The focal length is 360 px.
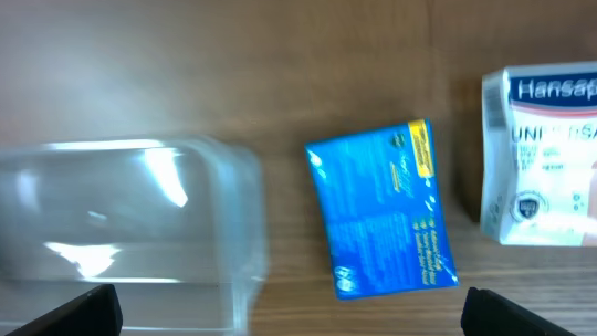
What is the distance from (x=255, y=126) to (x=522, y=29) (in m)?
0.193

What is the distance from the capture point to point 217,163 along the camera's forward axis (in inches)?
11.00

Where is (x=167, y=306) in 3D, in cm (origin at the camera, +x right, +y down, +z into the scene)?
(-11.1, 11.8, 30.2)

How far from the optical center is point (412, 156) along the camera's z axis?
0.738 feet

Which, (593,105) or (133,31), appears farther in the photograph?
(133,31)

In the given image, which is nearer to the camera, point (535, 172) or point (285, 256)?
point (535, 172)

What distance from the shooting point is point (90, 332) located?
8.0cm

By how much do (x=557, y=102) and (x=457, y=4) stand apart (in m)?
0.092

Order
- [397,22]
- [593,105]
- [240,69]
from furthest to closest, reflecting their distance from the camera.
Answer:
1. [240,69]
2. [397,22]
3. [593,105]

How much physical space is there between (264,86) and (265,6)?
2.26 inches

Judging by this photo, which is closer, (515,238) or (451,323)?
(515,238)

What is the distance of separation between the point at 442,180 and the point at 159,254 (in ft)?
0.758

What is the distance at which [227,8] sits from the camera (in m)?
0.264

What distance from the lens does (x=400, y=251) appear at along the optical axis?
233mm

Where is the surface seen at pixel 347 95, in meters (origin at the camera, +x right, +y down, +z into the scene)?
(0.035, -0.052, 0.258)

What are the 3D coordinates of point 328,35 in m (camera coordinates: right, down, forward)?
(0.022, -0.094, 0.255)

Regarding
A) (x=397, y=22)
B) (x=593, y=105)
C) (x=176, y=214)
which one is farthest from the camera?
(x=176, y=214)

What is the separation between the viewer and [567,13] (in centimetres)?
23.0

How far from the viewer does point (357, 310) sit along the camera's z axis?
0.275 metres

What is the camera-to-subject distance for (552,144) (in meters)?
0.201

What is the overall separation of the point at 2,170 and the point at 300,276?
27.4cm

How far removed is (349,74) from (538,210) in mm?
147

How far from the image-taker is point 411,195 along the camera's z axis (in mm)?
227
